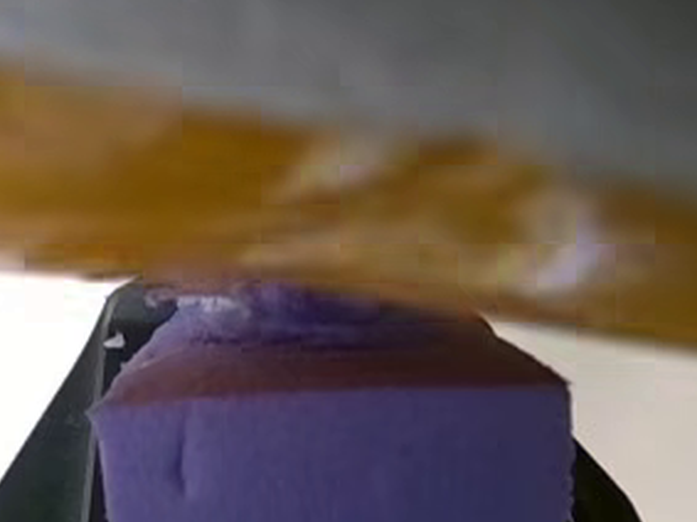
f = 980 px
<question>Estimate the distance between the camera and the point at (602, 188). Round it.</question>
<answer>0.05 m</answer>
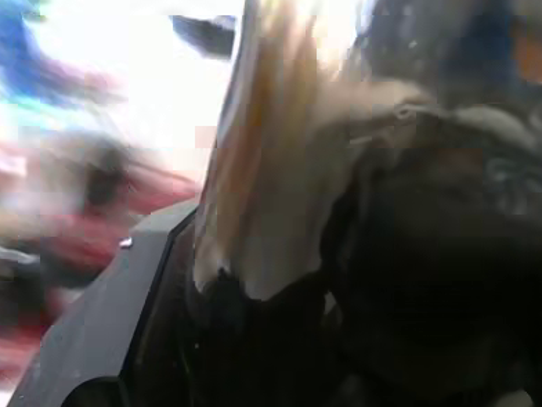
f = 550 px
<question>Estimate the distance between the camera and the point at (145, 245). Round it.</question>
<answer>0.08 m</answer>
